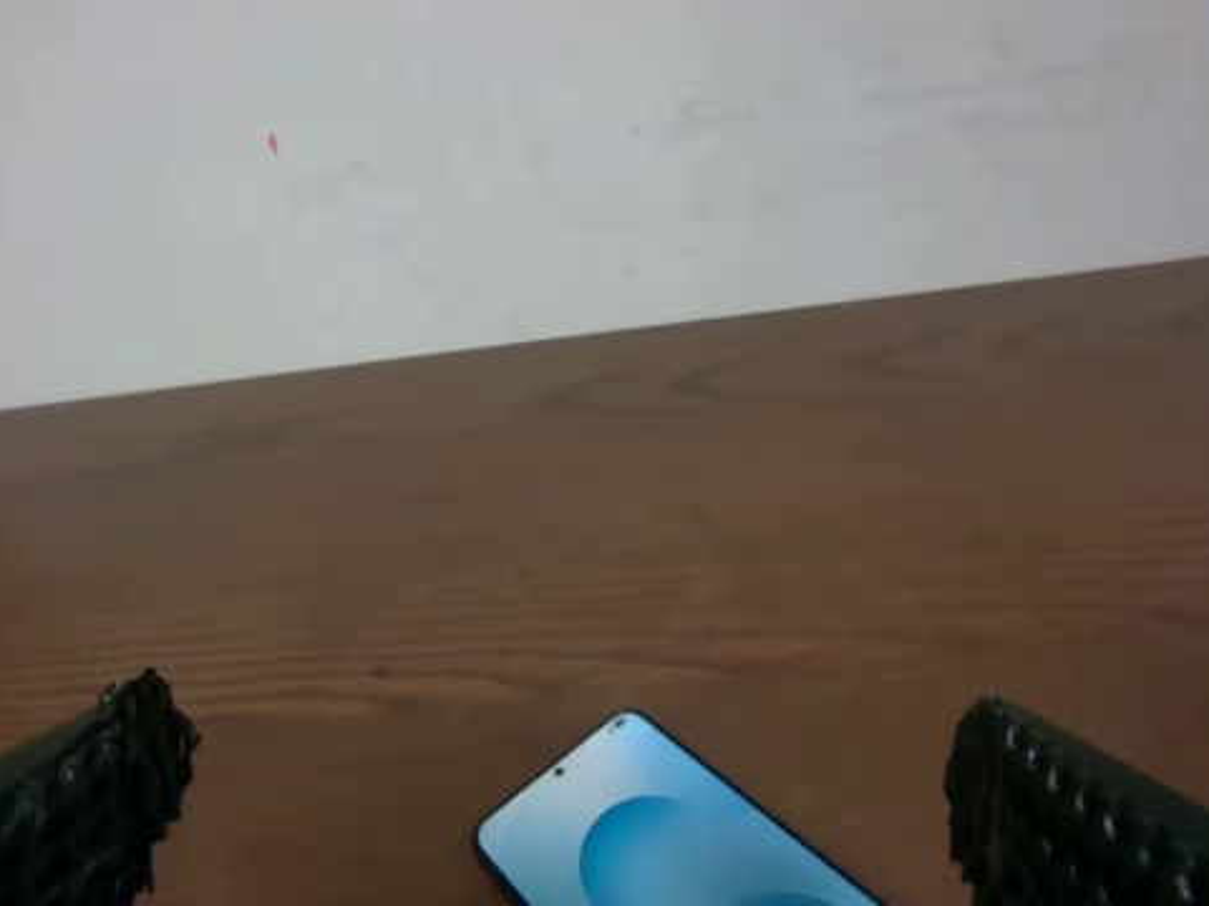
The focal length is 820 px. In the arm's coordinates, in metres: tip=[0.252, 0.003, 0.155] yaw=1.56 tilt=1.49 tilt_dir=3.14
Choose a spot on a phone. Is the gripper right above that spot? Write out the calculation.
Phone: at (628, 831)
Going straight down, the gripper lands: below the image
Error right in the image ≈ 0.000 m
Error up in the image ≈ 0.094 m
Image right, in the arm's axes = (cos(yaw), sin(yaw)) = (cos(1.56), sin(1.56)) = (0.011, 1.000)
Image up, in the arm's axes = (-sin(yaw), cos(yaw)) = (-1.000, 0.011)
Move = error right × image right + error up × image up = 0.000 × (0.011, 1.000) + 0.094 × (-1.000, 0.011) = (-0.094, 0.001) m
New position = tip + move = (0.252, 0.003) + (-0.094, 0.001) = (0.158, 0.004) m
Distance to move = √((-0.094)² + 0.001²) = 0.094 m
Lined up (within 0.02 m)? 0.094 ≥ 0.02, so no
